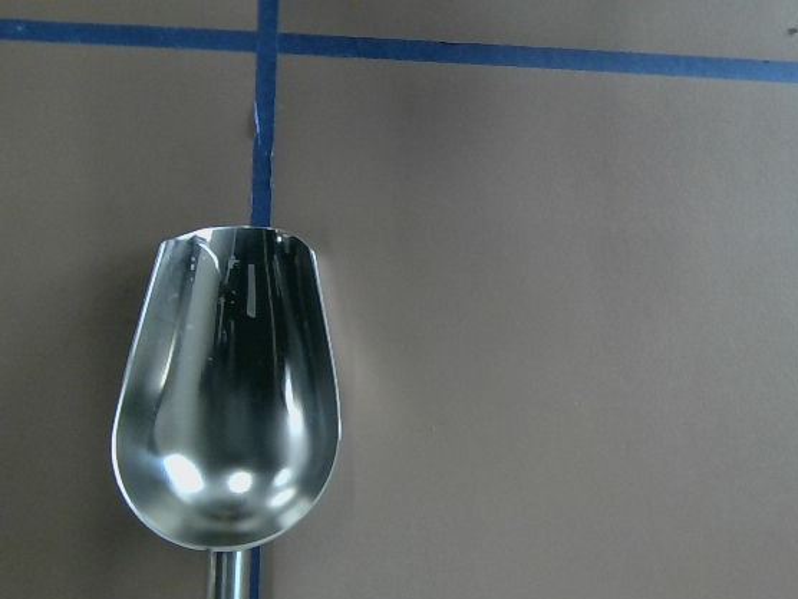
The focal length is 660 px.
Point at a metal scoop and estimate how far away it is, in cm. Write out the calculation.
Pixel: (224, 434)
Edges: (113, 429), (327, 479)
Apparent size = sqrt((327 - 113)**2 + (479 - 429)**2) = 220 px
Real size ~ 9.6 cm
Distance from the camera = focal length * real size / apparent size = 660 * 9.6 / 220 = 28.8 cm
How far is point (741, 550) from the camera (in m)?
0.349
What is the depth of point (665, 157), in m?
0.336
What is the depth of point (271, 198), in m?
0.329
